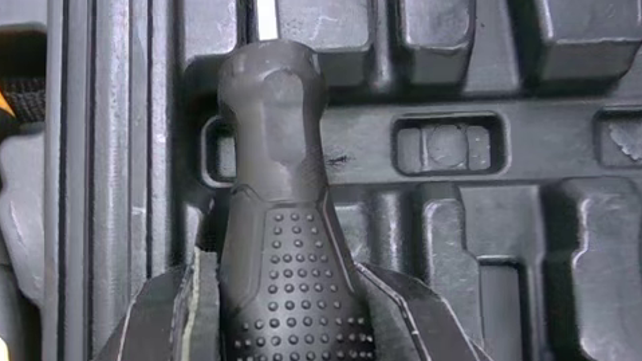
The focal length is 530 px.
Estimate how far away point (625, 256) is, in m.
0.106
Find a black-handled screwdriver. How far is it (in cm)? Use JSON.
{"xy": [299, 345], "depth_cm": 7.4}
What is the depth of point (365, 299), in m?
0.079
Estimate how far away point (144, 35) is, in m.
0.108
